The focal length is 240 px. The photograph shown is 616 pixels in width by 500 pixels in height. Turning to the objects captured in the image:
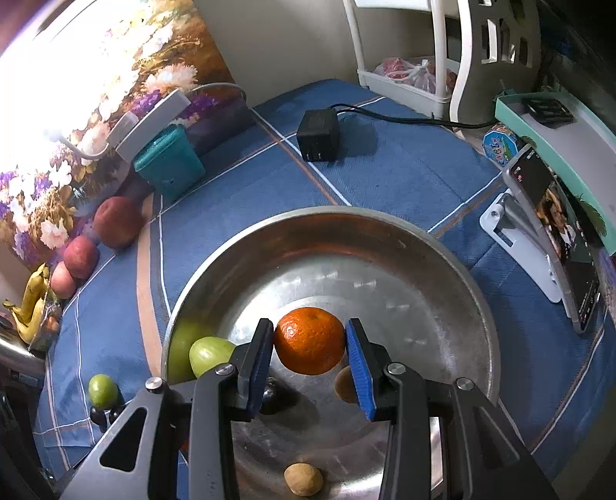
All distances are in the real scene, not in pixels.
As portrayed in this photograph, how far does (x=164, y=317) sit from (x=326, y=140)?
0.243 metres

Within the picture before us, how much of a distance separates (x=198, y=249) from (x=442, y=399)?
0.785ft

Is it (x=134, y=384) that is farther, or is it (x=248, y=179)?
(x=248, y=179)

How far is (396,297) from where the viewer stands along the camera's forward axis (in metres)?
0.161

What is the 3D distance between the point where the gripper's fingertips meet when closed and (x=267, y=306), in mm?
63

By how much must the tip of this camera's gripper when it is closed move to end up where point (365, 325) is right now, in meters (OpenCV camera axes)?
(0.041, 0.007, 0.031)

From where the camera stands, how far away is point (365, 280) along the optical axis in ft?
0.567

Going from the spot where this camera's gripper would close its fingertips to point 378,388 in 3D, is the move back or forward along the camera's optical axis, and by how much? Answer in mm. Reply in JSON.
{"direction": "back", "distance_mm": 58}

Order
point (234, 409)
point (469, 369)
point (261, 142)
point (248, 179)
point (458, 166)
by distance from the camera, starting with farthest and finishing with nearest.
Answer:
point (261, 142)
point (248, 179)
point (458, 166)
point (469, 369)
point (234, 409)

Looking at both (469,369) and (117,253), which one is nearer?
(469,369)

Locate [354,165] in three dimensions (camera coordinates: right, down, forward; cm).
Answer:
(5.1, -10.6, 23.3)

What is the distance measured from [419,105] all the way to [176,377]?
0.490 metres

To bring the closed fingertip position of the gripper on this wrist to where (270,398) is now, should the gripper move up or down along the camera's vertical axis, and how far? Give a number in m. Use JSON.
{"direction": "down", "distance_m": 0.049}

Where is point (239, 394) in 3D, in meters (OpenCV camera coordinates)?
(-0.023, 0.044, 0.069)

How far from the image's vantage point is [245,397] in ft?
0.224

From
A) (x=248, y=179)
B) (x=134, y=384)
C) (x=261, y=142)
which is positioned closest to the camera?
(x=134, y=384)

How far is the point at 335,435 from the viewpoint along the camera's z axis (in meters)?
0.129

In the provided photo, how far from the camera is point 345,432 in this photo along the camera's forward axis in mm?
129

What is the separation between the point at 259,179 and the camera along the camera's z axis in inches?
10.13

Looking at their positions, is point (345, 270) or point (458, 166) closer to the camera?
point (345, 270)

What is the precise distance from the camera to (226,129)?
31.5 cm

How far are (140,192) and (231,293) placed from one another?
0.294 metres

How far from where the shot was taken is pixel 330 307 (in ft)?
0.566

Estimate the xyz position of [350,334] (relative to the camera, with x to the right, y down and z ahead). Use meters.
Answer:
(0.021, 0.034, 0.110)

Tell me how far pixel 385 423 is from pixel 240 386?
0.370 feet

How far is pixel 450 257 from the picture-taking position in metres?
0.132

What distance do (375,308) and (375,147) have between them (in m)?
0.186
